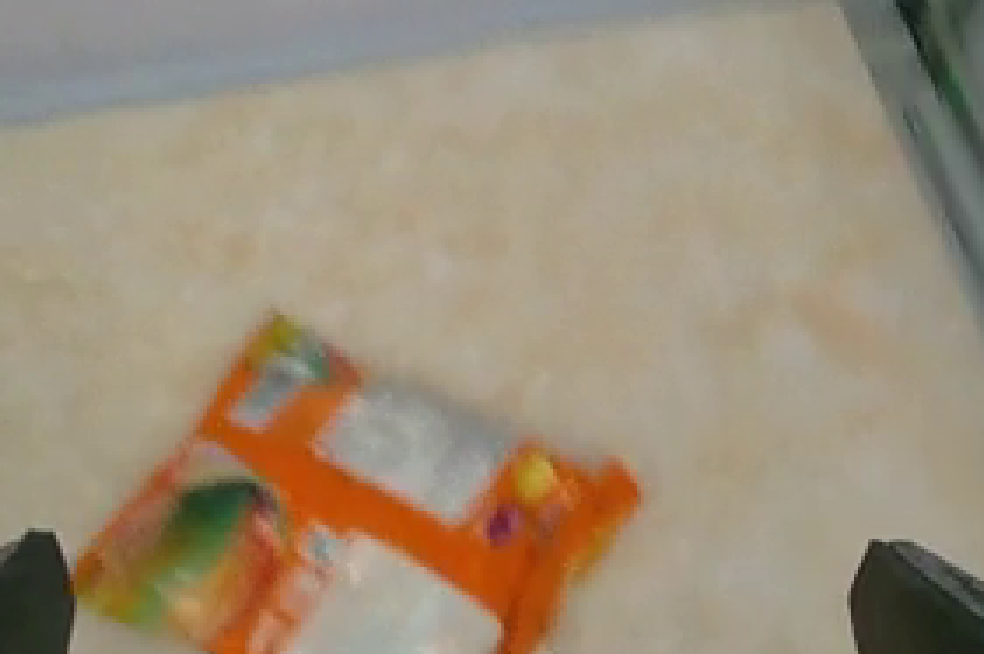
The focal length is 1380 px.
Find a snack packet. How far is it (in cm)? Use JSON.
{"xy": [362, 543], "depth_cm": 46.3}
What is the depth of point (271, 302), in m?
0.547
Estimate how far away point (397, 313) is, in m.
0.546
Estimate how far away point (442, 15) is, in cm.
60.0
